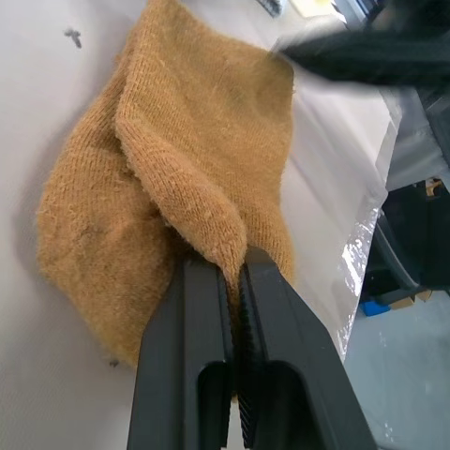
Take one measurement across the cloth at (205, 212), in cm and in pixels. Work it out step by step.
Actual size: about 7.6 cm
Edge pixels: (70, 136), (293, 261)
Apparent size = sqrt((293 - 70)^2 + (261 - 136)^2) = 256 px
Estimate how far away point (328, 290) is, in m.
0.19
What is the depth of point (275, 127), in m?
0.17
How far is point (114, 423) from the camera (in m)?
0.09
